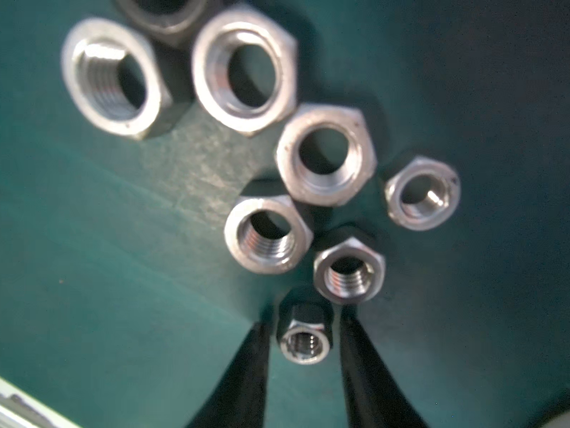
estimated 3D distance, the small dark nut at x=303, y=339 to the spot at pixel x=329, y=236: 4.0 cm
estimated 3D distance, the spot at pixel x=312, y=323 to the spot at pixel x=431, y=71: 7.9 cm
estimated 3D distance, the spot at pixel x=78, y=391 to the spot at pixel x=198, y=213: 11.5 cm
